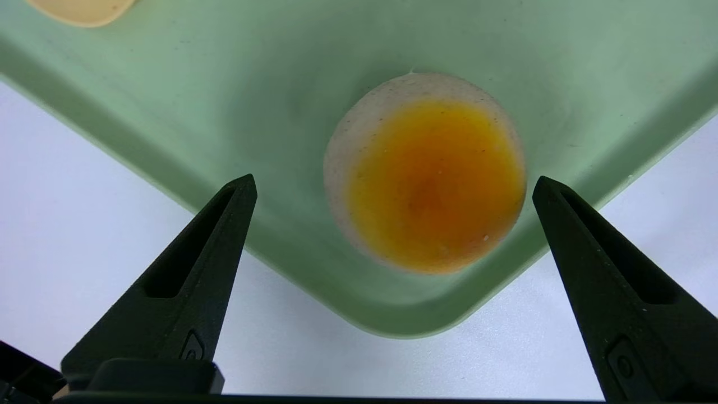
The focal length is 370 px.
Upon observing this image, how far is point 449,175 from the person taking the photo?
104 mm

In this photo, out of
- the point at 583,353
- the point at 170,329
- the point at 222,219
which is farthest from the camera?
the point at 583,353

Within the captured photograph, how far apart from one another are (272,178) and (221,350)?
3.71 inches

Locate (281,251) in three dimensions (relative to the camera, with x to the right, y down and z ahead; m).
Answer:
(-0.033, 0.019, 0.150)

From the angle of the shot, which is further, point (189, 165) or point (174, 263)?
point (189, 165)

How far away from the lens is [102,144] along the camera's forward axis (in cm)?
12.7

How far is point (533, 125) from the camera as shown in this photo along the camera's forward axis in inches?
5.02

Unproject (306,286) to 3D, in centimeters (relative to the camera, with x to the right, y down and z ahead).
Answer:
(-2.3, 3.3, 14.8)

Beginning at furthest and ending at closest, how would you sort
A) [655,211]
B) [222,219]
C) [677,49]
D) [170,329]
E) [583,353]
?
[583,353] > [655,211] > [677,49] > [222,219] > [170,329]

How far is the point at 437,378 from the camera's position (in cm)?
17.6

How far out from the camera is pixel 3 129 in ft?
0.455

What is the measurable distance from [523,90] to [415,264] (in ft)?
0.227

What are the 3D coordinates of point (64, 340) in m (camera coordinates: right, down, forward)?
(-0.149, 0.068, 0.180)

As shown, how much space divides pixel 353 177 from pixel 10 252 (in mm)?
165

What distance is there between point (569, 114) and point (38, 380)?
28.2 cm

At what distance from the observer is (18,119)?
13.7 centimetres

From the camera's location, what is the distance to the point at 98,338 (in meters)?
0.063

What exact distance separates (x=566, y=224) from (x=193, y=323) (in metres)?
0.094

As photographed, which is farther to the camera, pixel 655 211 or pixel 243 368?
pixel 243 368

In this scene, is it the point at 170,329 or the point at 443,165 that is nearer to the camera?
the point at 170,329

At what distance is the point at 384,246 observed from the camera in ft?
0.379

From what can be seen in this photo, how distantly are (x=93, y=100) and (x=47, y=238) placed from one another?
0.232ft

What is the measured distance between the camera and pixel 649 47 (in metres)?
0.116
